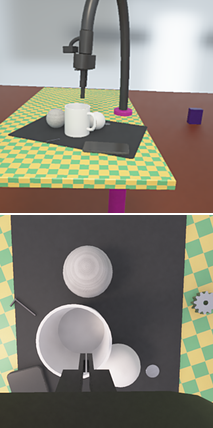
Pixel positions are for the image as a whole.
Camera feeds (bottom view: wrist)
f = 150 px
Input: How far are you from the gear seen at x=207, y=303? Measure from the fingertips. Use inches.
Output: around 9.5 inches
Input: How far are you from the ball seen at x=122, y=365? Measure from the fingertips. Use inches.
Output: around 3.3 inches
